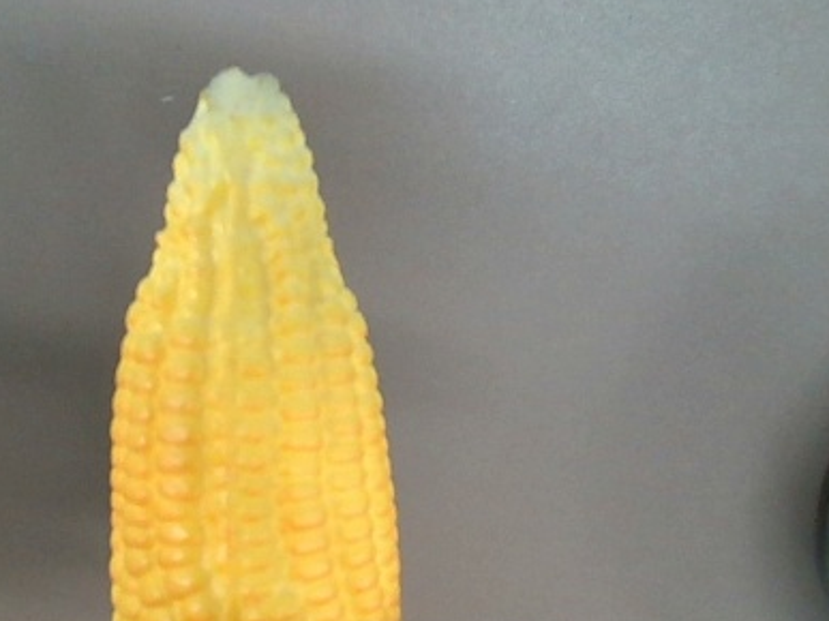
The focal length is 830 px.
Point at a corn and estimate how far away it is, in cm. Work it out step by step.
Pixel: (253, 482)
Edge pixels: (112, 495), (393, 495)
Size in pixels = 393 − 112 = 281 px
True size ≈ 4.2 cm
Depth = focal length × true size ÷ size in pixels = 830 × 4.2 ÷ 281 = 12.4 cm
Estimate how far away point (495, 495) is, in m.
0.365
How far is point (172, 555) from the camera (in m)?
0.115
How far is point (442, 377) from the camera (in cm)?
34.6
